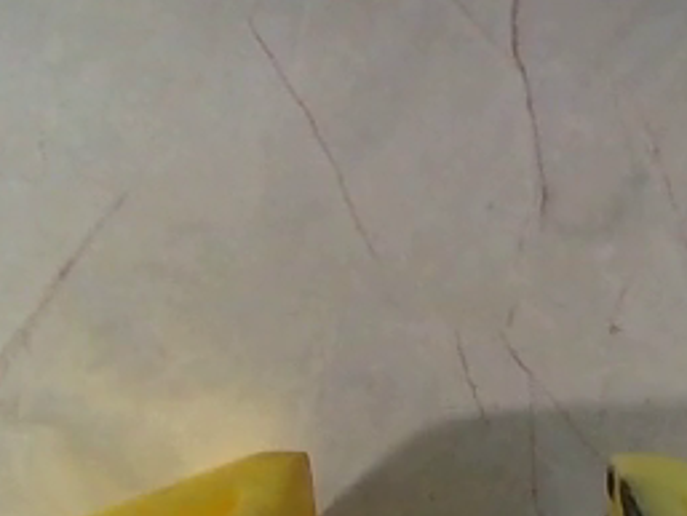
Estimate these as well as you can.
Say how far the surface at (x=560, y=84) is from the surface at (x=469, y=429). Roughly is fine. Around 3 cm, point to point.
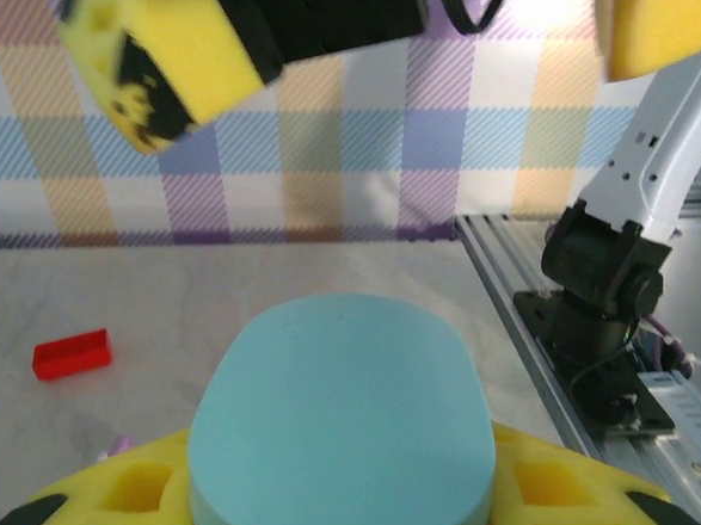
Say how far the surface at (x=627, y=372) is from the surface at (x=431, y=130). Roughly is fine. Around 40 cm, point to point.
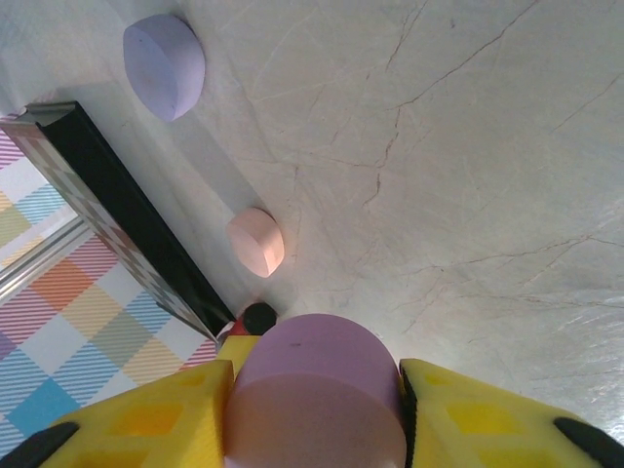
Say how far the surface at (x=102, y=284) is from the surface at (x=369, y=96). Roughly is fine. Around 83 cm, point to point.
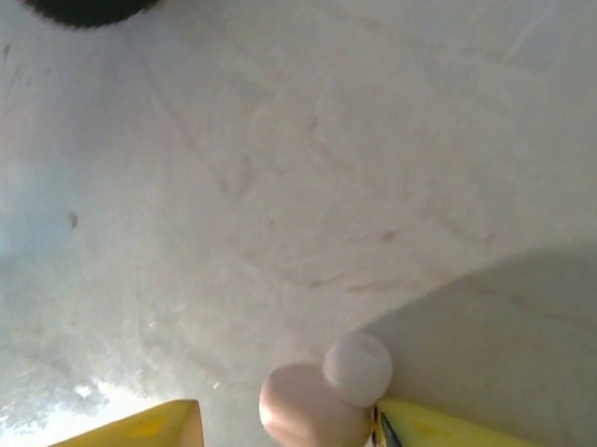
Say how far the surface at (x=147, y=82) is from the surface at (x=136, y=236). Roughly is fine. Around 4 cm, point to point.
